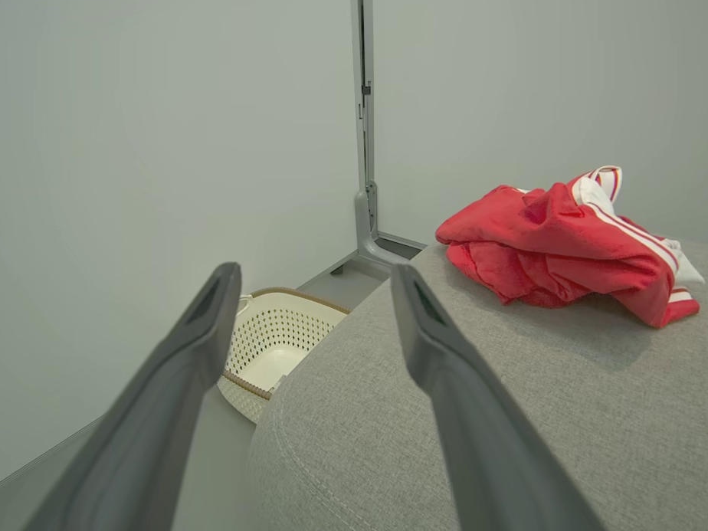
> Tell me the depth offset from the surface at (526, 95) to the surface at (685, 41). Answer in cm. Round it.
-16 centimeters
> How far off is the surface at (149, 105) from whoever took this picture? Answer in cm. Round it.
51 centimeters
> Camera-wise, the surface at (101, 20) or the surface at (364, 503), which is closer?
the surface at (364, 503)
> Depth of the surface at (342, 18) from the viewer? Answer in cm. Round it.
75 centimeters
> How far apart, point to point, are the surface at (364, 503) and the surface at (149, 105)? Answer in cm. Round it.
56 centimeters
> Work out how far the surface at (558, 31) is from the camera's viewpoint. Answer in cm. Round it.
69 centimeters
